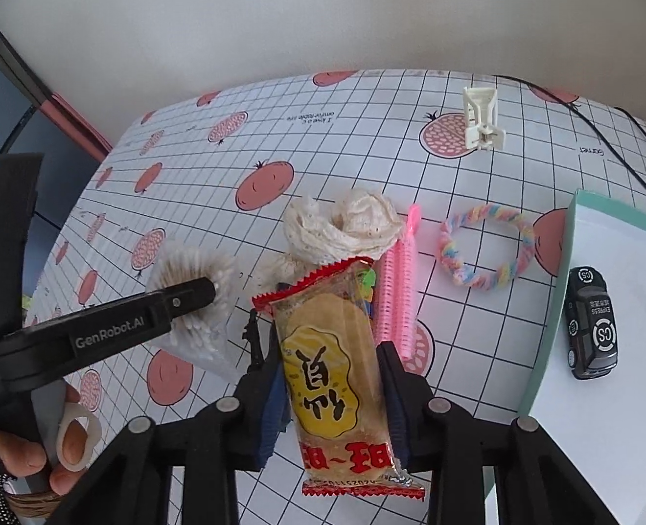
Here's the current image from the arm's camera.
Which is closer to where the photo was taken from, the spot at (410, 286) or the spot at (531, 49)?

the spot at (410, 286)

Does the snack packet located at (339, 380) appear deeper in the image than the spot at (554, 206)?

no

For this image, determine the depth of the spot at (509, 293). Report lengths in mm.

174 mm

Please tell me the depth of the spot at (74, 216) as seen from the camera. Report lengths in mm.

597 mm

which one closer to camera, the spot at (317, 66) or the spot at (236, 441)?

the spot at (236, 441)

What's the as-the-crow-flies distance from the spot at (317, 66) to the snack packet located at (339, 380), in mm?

537 mm

